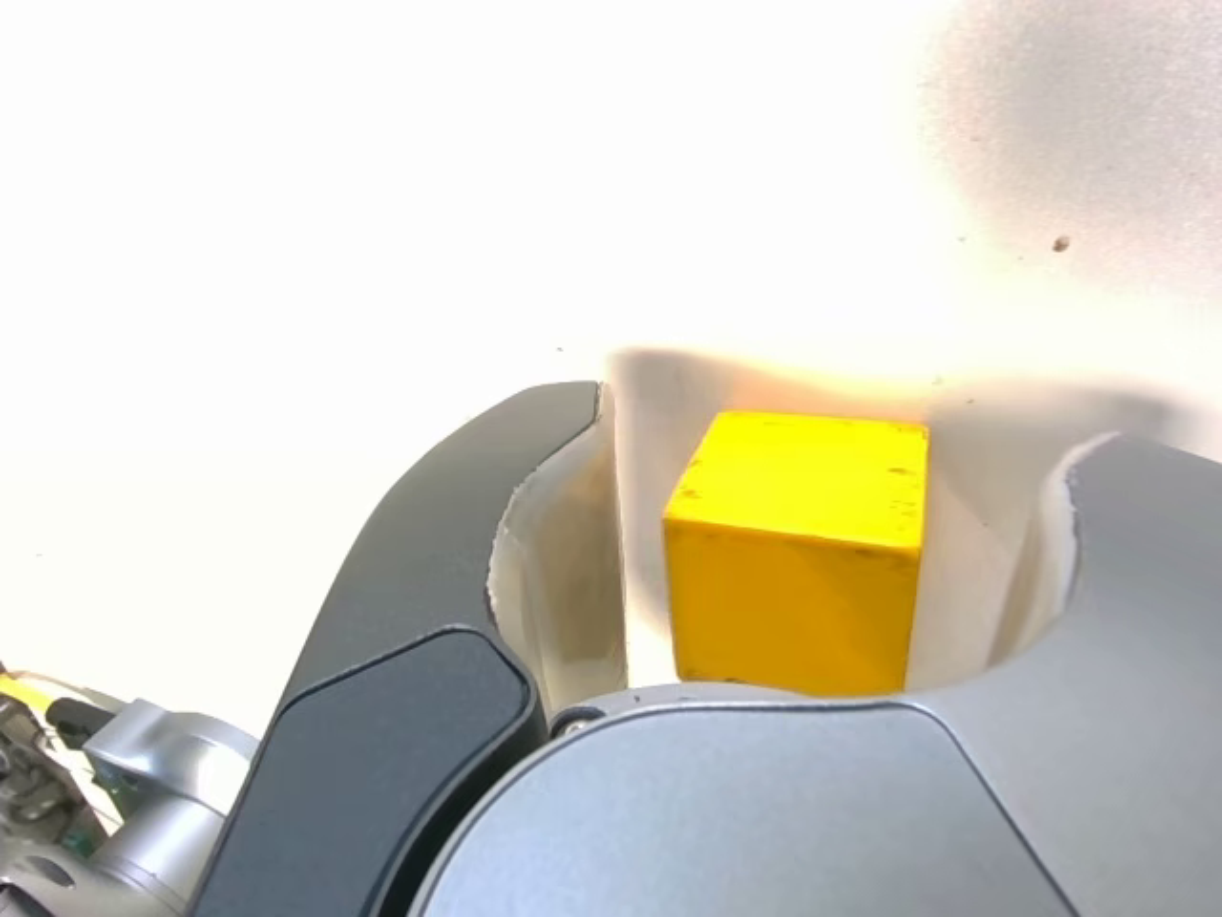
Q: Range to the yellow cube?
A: 11.1 centimeters
